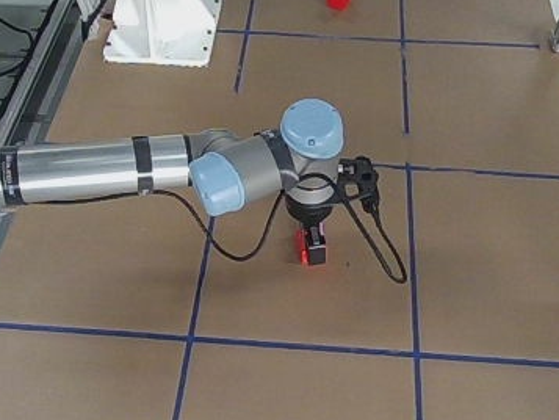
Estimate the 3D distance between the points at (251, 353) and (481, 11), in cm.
107.5
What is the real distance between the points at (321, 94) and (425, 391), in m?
0.692
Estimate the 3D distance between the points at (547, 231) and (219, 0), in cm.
99.5
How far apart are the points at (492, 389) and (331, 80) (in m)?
0.764
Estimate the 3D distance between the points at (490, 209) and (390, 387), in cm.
42.7
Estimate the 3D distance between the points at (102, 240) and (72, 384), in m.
0.278
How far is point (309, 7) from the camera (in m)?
1.552
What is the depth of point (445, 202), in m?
1.190
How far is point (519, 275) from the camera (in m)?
1.097
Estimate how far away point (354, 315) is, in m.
1.050
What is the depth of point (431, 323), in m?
1.038
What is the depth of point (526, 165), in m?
1.244
